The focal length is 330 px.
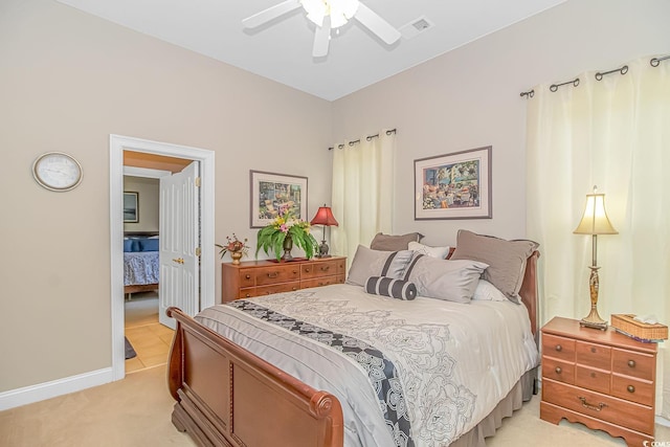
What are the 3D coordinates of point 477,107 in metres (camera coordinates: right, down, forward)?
(1.40, -1.14, 3.27)

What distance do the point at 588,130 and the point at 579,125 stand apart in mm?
82

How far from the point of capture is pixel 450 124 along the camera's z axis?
3480 mm

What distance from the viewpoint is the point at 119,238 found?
302cm

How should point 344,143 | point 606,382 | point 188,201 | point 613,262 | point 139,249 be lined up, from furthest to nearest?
point 139,249
point 344,143
point 188,201
point 613,262
point 606,382

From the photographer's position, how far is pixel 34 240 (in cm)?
263

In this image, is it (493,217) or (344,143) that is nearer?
(493,217)

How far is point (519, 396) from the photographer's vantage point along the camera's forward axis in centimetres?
235

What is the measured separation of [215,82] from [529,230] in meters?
3.48

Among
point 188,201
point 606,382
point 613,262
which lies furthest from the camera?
point 188,201

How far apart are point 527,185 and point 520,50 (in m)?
1.22

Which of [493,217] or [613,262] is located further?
[493,217]

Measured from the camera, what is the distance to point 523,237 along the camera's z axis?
292cm

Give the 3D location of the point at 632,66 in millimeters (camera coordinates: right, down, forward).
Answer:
(2097, -1106, 2350)

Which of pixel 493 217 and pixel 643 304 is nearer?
pixel 643 304

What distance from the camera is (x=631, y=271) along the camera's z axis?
235cm

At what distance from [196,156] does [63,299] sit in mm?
1735

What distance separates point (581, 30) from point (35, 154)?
442 cm

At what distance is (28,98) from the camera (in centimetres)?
261

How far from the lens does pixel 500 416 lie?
2.11m

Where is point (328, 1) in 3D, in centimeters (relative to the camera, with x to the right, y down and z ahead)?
(-4, -126, 189)

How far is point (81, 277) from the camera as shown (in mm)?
2838

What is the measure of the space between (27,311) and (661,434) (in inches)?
179
